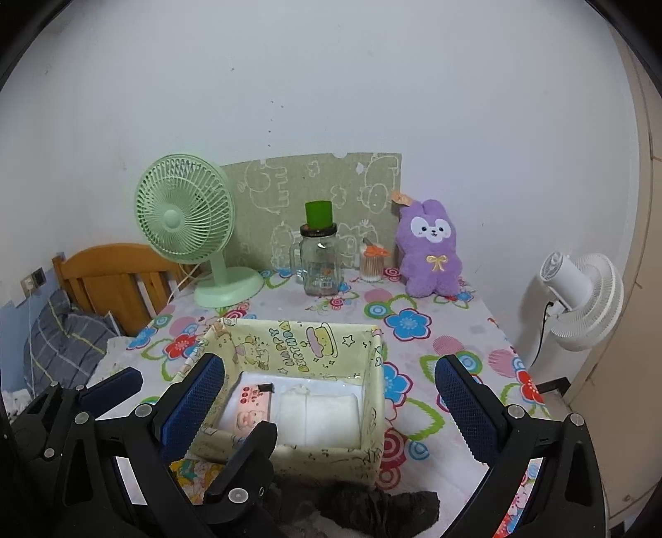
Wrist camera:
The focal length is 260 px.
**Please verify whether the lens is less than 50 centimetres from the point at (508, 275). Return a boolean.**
False

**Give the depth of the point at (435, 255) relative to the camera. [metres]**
0.482 metres.

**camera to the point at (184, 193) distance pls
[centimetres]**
35.7 centimetres.

